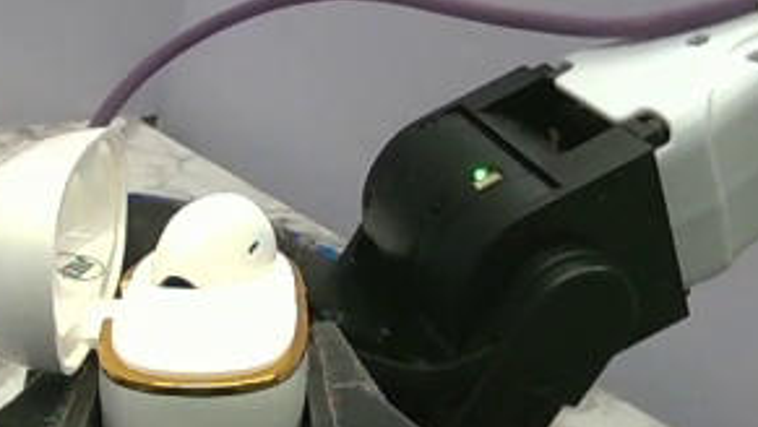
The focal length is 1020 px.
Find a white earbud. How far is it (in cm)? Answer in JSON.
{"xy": [220, 235], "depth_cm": 12.8}
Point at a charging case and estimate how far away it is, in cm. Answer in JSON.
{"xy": [196, 365], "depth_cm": 10.6}
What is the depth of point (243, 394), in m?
0.105
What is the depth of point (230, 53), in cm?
105.5
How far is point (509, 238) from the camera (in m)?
0.245
